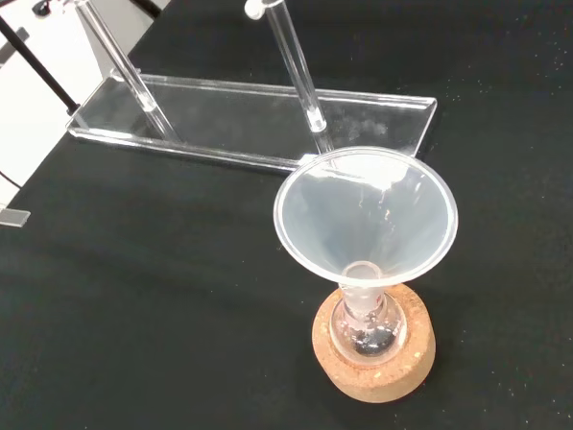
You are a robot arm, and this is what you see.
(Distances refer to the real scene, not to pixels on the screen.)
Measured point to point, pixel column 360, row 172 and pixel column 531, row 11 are 0.353 m apart.
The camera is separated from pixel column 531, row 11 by 0.567 m.
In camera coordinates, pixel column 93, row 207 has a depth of 0.601 m.
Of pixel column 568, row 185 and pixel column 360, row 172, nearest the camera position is pixel column 360, row 172.
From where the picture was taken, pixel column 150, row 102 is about 0.645 m away.
